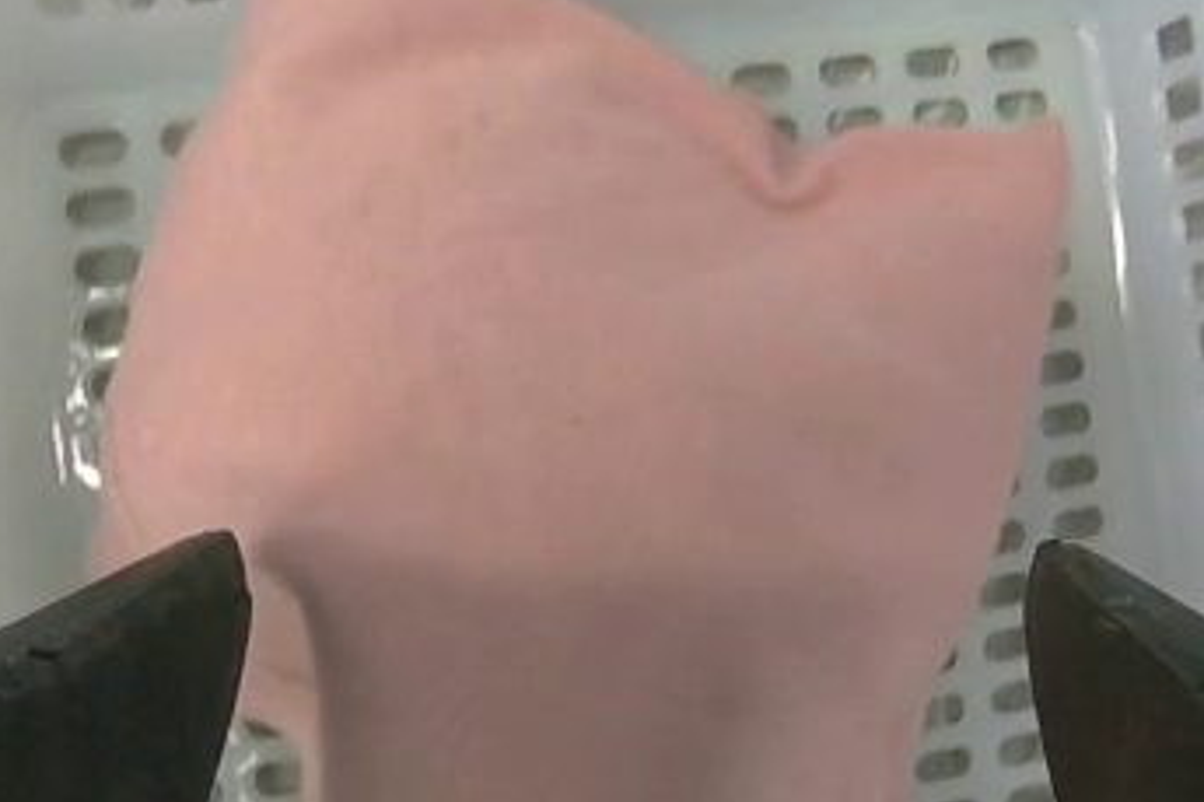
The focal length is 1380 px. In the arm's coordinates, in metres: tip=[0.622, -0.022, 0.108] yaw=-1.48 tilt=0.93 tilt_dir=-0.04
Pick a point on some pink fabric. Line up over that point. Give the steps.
Pink fabric: pixel (600, 411)
Going straight down, the gripper lands at: (610, 565)
Offset right in the image ≈ -0.001 m
Offset up in the image ≈ 0.019 m
Image right, in the arm's axes = (cos(yaw), sin(yaw)) = (cos(-1.48), sin(-1.48)) = (0.091, -0.996)
Image up, in the arm's axes = (-sin(yaw), cos(yaw)) = (0.996, 0.091)
Move = offset right × image right + offset up × image up = -0.001 × (0.091, -0.996) + 0.019 × (0.996, 0.091) = (0.019, 0.003) m
Target = tip + move = (0.622, -0.022) + (0.019, 0.003) = (0.641, -0.019) m
Distance to move = √(0.019² + 0.003²) = 0.019 m
Lined up before moving (within 0.02 m)? 0.019 < 0.02, so yes
